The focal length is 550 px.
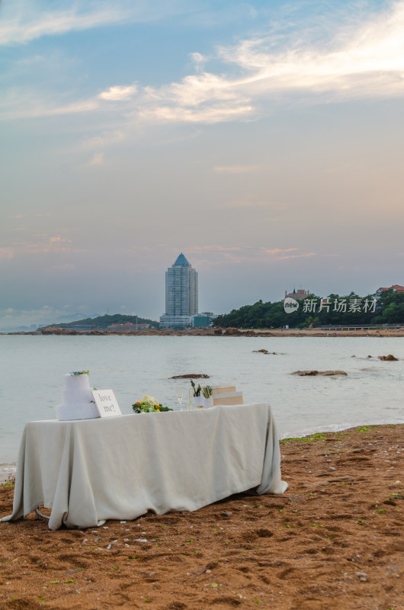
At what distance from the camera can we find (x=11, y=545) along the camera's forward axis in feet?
13.9

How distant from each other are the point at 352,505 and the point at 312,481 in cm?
136

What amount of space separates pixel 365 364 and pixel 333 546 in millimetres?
34921

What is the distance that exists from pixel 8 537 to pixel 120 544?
99 centimetres

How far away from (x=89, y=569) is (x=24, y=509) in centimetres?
129

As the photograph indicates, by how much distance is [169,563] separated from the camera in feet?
12.5

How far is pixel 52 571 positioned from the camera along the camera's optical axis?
3705 mm

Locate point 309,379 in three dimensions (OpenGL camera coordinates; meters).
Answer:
(5.38, -3.71, -27.42)

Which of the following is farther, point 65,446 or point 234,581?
point 65,446

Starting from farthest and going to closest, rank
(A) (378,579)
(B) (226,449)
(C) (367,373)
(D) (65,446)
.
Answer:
(C) (367,373) > (B) (226,449) > (D) (65,446) > (A) (378,579)

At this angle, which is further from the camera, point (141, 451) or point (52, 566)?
point (141, 451)

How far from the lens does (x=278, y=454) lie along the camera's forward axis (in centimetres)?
578

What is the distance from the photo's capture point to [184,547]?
413 cm

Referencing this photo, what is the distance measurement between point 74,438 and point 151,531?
993mm

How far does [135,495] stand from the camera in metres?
4.86

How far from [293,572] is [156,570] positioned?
91cm

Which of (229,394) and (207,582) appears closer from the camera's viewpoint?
(207,582)

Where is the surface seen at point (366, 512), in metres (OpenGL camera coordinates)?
(1.38, -1.75, -4.63)

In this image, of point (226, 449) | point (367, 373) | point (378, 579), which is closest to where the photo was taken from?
point (378, 579)

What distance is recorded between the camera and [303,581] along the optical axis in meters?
3.39

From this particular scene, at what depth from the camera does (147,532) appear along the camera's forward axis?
4500mm

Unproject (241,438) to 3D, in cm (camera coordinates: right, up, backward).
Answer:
(40, -134, -555)

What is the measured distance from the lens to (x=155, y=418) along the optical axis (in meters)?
4.95
